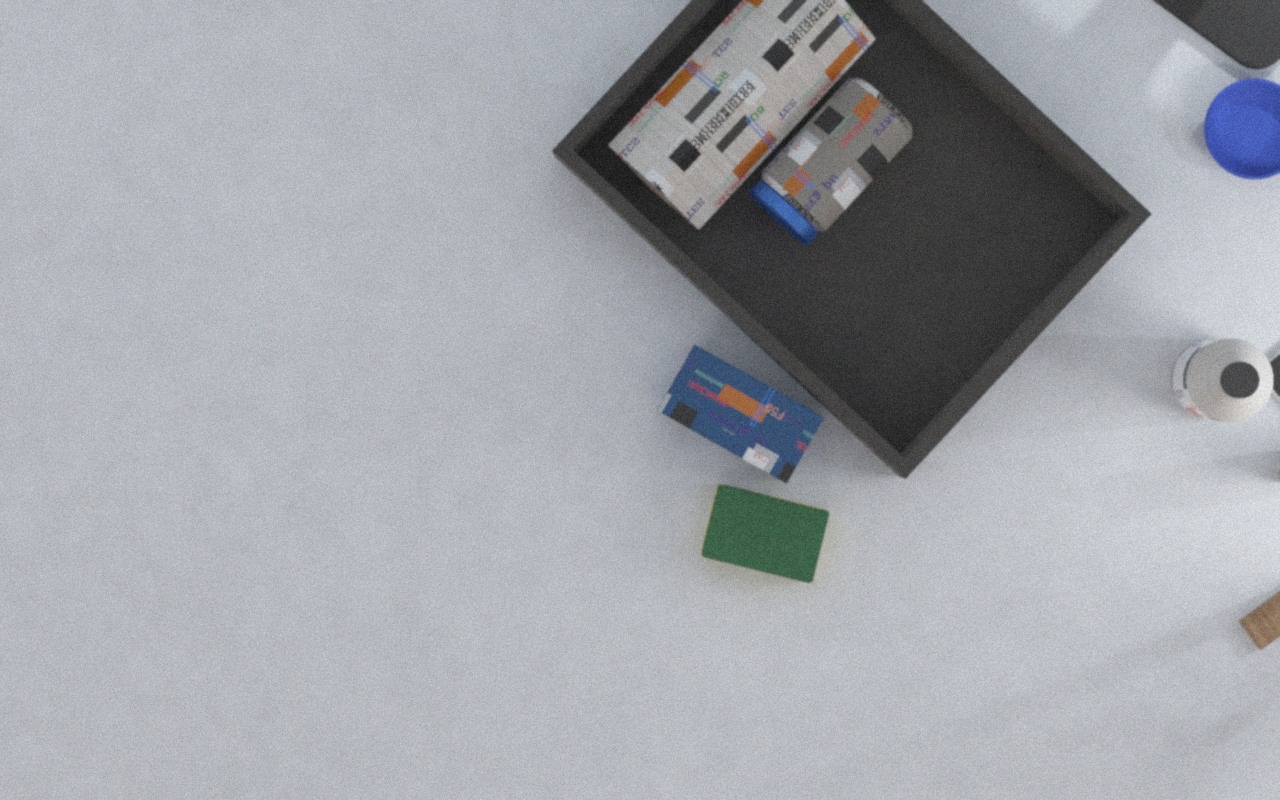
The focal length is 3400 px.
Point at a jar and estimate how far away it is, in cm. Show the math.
Pixel: (831, 160)
Opposite edges: (776, 219), (887, 100)
Span in pixels = √((887 - 776)² + (219 - 100)²) = 163 px
Actual span ≈ 13.5 cm
Distance = focal length × actual span / span in pixels = 3400 × 13.5 / 163 = 281.6 cm
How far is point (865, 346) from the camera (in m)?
2.891
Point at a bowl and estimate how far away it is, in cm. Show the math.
Pixel: (1245, 128)
Opposite edges: (1242, 80), (1242, 177)
Span in pixels = 177 - 80 = 97 px
Actual span ≈ 8.2 cm
Distance = focal length × actual span / span in pixels = 3400 × 8.2 / 97 = 287.4 cm
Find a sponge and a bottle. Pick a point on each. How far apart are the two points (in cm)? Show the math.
Sponge: pixel (764, 533), depth ≈ 286.0 cm
Bottle: pixel (1221, 380), depth ≈ 275.0 cm
Gap in the image plane ≈ 38.7 cm
Depth gap = 286.0 - 275.0 = 11.0 cm
Straight-line distance = √(gap in the image plane² + depth gap²) = √(38.7² + 11.0²) = 40.2 cm
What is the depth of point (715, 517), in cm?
286.0
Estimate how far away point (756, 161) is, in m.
2.839
